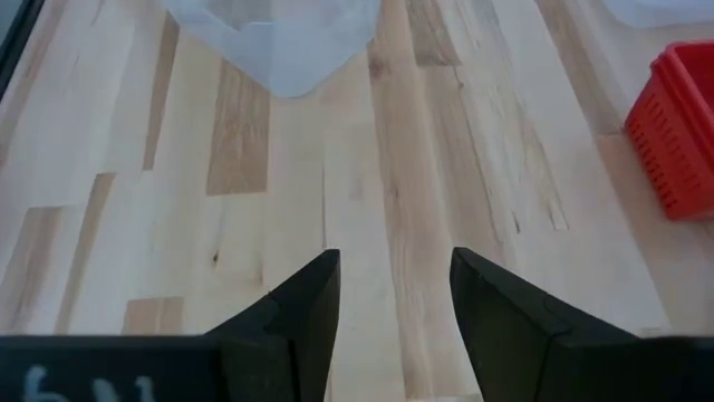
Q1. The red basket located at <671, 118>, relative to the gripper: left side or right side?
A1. Right

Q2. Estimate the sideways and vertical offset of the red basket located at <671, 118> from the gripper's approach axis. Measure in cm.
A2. 19.5 cm right / 2.6 cm up

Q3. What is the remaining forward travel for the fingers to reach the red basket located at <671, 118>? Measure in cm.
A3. 15.0 cm

